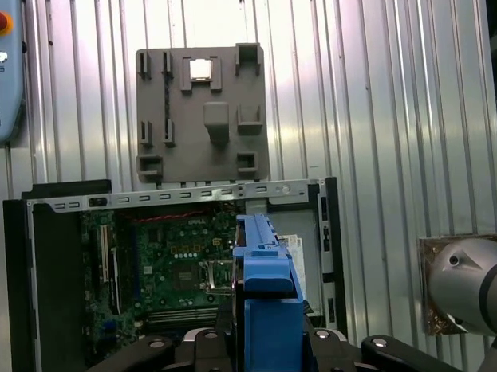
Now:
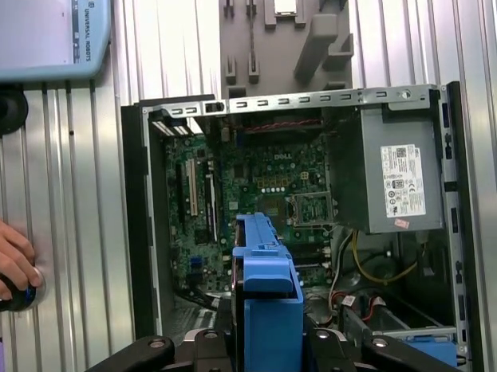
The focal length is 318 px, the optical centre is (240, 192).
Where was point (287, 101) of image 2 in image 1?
[168, 196]
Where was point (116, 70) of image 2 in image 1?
[32, 131]
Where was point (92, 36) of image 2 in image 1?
[3, 100]
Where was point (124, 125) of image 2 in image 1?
[6, 217]
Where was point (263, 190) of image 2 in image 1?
[176, 256]
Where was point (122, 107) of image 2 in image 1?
[4, 202]
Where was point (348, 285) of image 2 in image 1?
hidden
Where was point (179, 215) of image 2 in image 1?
[92, 280]
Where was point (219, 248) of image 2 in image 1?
[133, 312]
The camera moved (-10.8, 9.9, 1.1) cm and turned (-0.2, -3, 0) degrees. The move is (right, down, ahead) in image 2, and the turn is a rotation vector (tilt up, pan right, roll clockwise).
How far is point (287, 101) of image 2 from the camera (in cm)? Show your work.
Same point in image 1: (168, 196)
Lens distortion: small
Corrected for the turn = (168, 196) rotated by (0.2, 3, 0) degrees = (185, 195)
Parallax in x = 185 - 287 = -102 px
Pixels from centre = 185 - 240 = -55 px
Depth = (focal length * move right - pixels from centre * move ahead) / parallax = (318 * (-10.8) - (-55) * 1.1) / (-102) = (-3434.4 - (-60.5)) / (-102) = -3373.9 / (-102) = 33.1 cm
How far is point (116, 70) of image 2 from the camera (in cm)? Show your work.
Same point in image 1: (32, 131)
Lens distortion: small
Corrected for the turn = (32, 131) rotated by (0.2, 3, 0) degrees = (55, 132)
Parallax in y = 132 - 70 = 62 px
Pixels from centre = 132 - 192 = -60 px
Depth = (focal length * move down - pixels from centre * move ahead) / parallax = (318 * 9.9 - (-60) * 1.1) / 62 = (3148.2 - (-66)) / 62 = 3214.2 / 62 = 51.8 cm
